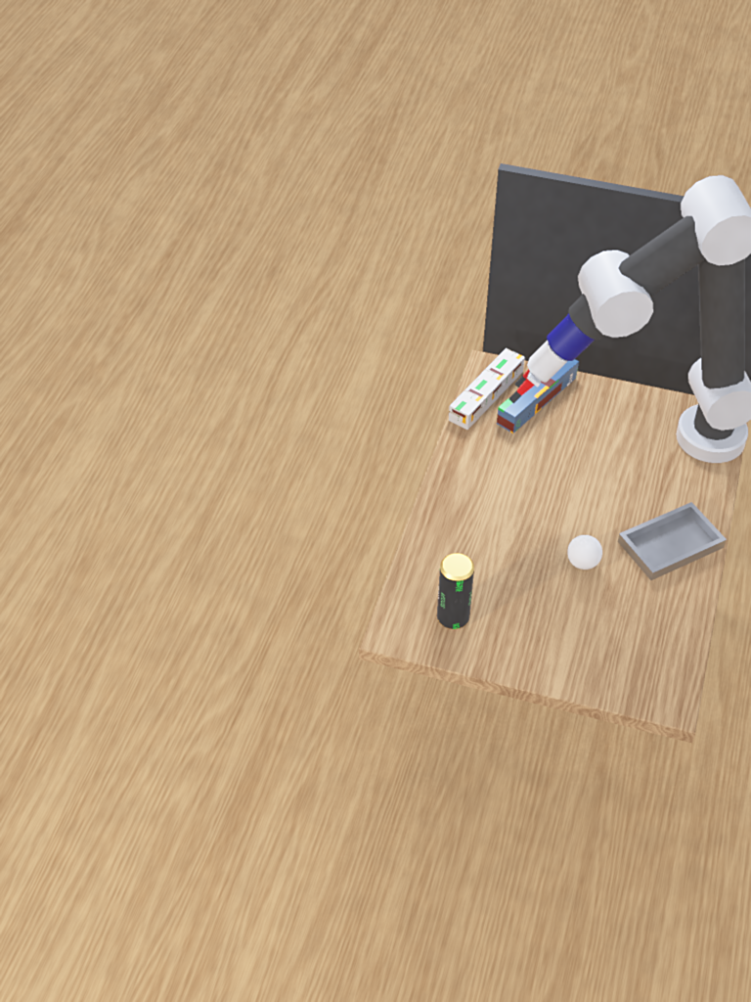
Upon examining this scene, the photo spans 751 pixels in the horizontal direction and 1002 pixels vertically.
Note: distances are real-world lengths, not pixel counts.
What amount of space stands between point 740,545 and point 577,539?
1.25 metres

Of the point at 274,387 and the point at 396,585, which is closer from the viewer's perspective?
the point at 396,585

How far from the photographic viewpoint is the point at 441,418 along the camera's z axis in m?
3.67

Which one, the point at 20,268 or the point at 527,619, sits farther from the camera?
the point at 20,268

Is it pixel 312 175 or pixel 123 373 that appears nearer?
pixel 123 373

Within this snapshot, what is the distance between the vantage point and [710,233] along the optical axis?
6.771ft

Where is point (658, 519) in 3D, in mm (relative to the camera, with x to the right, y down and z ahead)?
(479, 31, 2338)

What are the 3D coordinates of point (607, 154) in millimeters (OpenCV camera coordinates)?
(752, -1123, 4481)

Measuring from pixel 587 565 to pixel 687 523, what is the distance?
219 millimetres

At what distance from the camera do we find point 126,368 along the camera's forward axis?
379.4 cm

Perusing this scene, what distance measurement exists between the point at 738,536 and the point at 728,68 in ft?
7.11

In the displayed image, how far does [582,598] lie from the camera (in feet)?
7.39

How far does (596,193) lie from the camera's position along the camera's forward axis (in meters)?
2.51

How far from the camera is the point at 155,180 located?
4.37 metres

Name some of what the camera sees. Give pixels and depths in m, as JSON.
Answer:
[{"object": "ball", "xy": [585, 552], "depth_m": 2.251}, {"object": "tray", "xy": [671, 540], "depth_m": 2.330}]

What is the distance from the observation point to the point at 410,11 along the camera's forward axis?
507.3 centimetres

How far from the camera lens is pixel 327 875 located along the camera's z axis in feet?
9.19

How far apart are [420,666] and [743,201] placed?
2.836 ft
